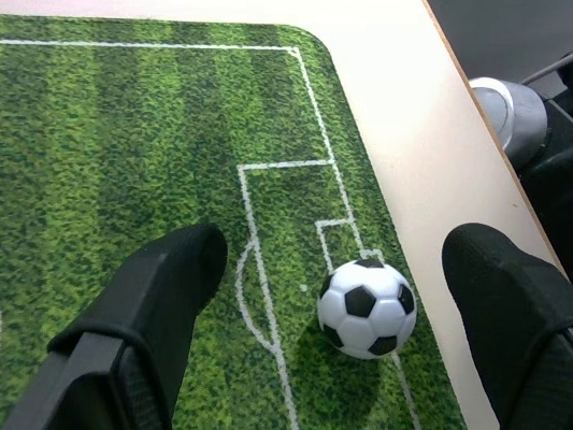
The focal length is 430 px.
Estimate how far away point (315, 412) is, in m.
0.095
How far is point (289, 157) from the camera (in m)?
0.125
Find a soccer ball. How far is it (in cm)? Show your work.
Position in the image: (368, 306)
Edges: (344, 265), (388, 353)
Size in the image = √((388 − 344)² + (353 − 265)²) = 98 px
Real size ≈ 2.1 cm
Distance from the camera = focal length × real size ÷ size in the image = 430 × 2.1 ÷ 98 = 9.2 cm
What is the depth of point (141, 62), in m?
0.131
